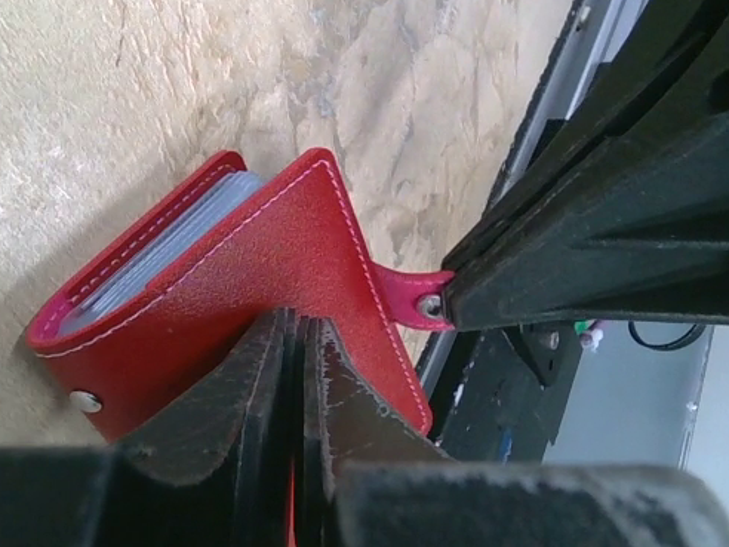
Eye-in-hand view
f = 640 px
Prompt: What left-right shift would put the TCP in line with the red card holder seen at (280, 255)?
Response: 0.4 centimetres to the left or so.

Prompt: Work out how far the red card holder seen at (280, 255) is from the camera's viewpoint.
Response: 14.9 centimetres.

